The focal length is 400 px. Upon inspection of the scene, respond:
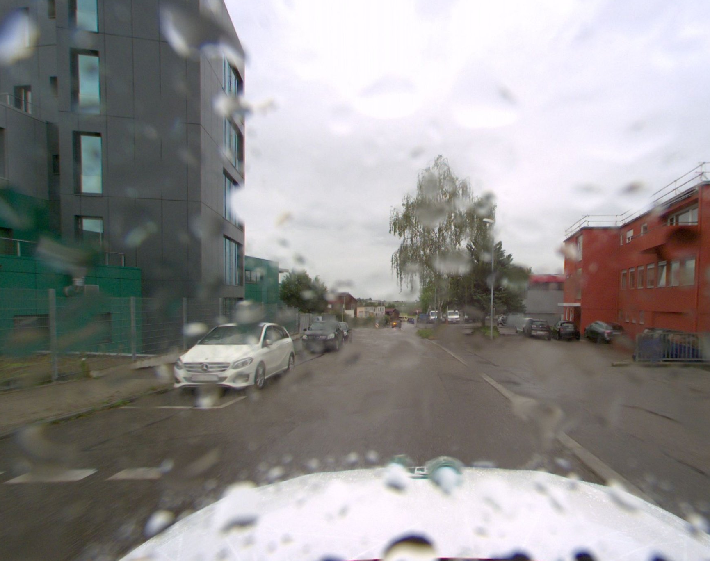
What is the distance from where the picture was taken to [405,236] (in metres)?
32.0

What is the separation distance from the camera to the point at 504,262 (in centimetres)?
3187

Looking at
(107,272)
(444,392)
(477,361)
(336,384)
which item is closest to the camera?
(444,392)

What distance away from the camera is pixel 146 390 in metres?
9.22

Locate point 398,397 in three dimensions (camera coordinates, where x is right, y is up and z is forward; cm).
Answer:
(87, -227, 763)

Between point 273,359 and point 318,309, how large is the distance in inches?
2020

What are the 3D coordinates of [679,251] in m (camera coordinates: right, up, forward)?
(19.51, 1.84, 21.32)

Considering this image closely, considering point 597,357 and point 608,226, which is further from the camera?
point 608,226

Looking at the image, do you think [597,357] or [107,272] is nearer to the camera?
[597,357]

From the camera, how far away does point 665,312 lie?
75.4 ft

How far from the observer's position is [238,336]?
9.45 m

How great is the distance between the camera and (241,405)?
8788 mm

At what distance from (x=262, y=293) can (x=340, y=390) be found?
148ft

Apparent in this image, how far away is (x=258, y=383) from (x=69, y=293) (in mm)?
13915

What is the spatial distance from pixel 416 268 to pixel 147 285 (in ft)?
55.9

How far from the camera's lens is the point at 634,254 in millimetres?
24578

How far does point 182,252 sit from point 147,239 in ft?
5.73

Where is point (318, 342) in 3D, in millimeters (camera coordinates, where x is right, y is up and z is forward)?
(-1662, -3112, 20240)

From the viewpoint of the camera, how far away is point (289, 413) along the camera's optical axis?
682 cm

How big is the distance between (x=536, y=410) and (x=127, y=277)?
71.1ft

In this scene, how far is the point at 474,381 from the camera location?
9418mm

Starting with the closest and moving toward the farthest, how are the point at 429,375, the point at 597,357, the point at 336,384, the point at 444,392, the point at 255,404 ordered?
the point at 444,392, the point at 255,404, the point at 336,384, the point at 429,375, the point at 597,357

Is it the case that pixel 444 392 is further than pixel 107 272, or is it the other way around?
pixel 107 272
